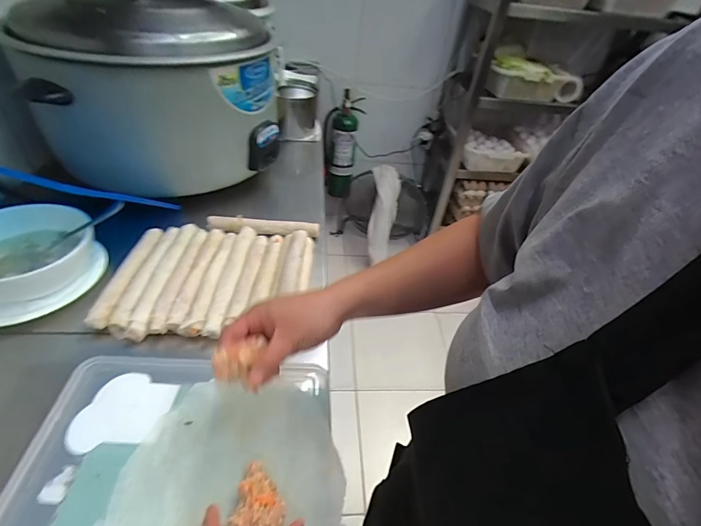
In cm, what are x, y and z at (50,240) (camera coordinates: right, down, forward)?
(-44.7, -3.4, 55.9)

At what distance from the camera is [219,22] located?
0.704m

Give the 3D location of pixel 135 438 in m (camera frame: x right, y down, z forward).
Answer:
(-0.228, 0.186, 0.396)

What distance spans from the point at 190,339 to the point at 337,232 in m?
1.689

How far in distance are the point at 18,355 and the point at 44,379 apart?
0.144 ft

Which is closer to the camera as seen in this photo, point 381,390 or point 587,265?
point 587,265

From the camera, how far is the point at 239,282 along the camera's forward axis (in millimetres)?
565

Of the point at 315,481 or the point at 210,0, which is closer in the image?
the point at 315,481

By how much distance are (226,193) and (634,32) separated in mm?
2090

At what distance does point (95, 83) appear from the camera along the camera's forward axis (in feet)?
1.791

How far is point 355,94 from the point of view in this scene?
1809 millimetres

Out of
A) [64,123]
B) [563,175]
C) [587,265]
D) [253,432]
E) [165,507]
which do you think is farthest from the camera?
[64,123]

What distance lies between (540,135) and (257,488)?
77.26 inches

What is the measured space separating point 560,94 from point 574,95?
0.195 feet

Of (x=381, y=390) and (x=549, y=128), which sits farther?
(x=549, y=128)

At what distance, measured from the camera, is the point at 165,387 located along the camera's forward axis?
1.453ft

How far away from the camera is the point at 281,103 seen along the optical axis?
0.964 meters

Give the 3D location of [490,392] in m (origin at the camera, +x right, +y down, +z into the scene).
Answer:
(0.075, 0.069, 0.201)

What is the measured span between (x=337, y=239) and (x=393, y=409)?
38.95 inches

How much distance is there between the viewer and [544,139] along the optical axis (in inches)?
71.76

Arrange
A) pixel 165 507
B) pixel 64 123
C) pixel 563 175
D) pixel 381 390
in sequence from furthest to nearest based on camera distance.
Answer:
pixel 381 390, pixel 64 123, pixel 165 507, pixel 563 175

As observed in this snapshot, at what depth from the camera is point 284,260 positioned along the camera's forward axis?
60.5cm

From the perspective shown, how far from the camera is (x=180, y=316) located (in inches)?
19.98
